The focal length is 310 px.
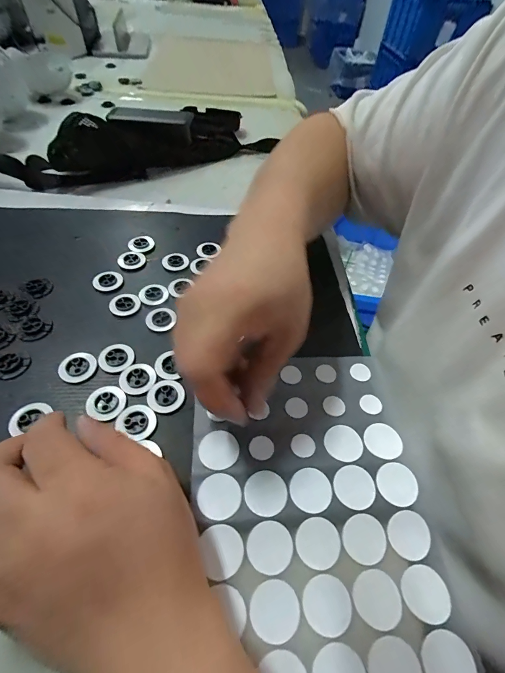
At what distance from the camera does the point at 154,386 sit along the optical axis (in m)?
0.251

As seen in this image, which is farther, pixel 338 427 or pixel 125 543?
pixel 338 427

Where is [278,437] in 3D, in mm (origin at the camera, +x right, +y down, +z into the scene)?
(20, 76, 234)

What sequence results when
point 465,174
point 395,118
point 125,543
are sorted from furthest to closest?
point 395,118 > point 465,174 > point 125,543

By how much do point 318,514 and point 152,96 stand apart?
86.6 cm

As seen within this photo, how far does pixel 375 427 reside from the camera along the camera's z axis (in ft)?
0.797

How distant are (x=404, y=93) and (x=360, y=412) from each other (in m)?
0.265

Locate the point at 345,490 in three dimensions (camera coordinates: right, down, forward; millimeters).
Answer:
(64, 106, 213)

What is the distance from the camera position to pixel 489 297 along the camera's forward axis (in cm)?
21.2

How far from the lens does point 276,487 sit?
8.35 inches

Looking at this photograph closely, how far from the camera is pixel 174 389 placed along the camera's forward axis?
0.820 feet

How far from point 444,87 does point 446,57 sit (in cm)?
3.0

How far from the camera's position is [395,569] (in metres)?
0.194

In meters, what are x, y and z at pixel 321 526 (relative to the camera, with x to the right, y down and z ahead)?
(0.045, 0.124, 0.201)

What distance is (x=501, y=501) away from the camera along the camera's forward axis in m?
0.183

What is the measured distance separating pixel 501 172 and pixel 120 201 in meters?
0.405

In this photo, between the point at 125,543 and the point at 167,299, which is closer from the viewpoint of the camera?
the point at 125,543

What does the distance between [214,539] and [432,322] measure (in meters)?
0.225

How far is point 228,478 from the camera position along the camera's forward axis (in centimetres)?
21.5

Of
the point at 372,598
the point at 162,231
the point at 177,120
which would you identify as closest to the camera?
the point at 372,598

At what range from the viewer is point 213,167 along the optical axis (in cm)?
51.6

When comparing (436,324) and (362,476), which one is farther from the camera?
(436,324)

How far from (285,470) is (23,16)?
1.300 meters
